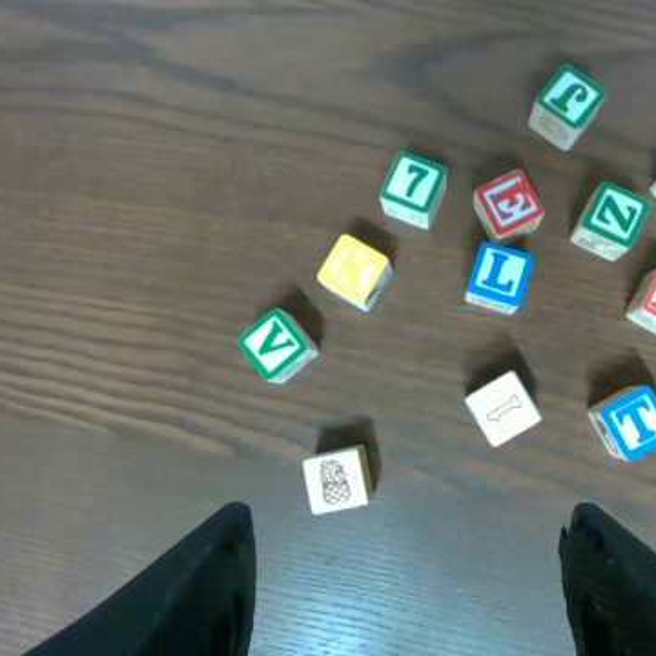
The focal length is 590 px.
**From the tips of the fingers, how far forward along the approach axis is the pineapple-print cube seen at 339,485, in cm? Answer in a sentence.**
The axial distance from the jaws to the pineapple-print cube seen at 339,485 is 17.4 centimeters.

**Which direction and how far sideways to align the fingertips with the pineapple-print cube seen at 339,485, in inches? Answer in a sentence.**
To line the gripper up with the pineapple-print cube seen at 339,485, it needs to move 1.3 inches left.

